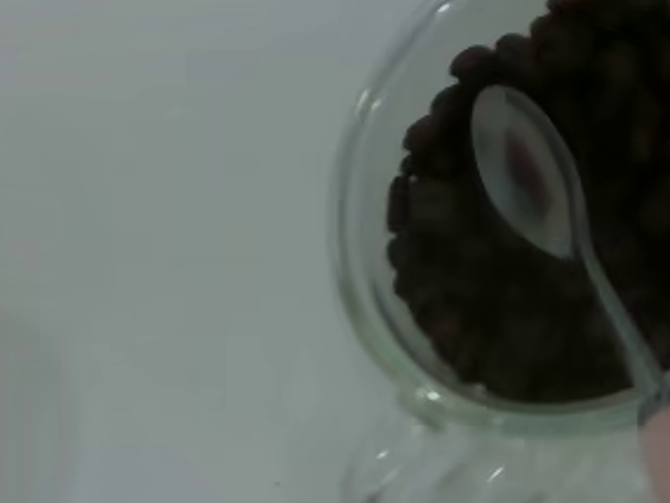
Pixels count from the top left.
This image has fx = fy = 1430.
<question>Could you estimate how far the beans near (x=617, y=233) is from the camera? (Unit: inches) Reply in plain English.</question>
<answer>In camera coordinates, the beans near (x=617, y=233) has a depth of 9.5 inches.</answer>
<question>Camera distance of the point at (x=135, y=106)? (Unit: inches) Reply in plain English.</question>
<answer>The point at (x=135, y=106) sits 15.7 inches from the camera.</answer>
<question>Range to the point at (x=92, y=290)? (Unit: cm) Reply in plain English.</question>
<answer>The z-distance from the camera to the point at (x=92, y=290) is 38.9 centimeters.</answer>
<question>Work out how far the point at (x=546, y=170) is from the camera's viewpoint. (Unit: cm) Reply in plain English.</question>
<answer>In this image, the depth of the point at (x=546, y=170) is roughly 24.8 centimeters.</answer>
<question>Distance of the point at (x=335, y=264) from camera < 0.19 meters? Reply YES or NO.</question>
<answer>NO.</answer>
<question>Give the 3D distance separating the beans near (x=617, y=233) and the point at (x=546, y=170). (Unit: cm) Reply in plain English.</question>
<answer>The Euclidean distance from the beans near (x=617, y=233) to the point at (x=546, y=170) measures 1.6 centimeters.</answer>
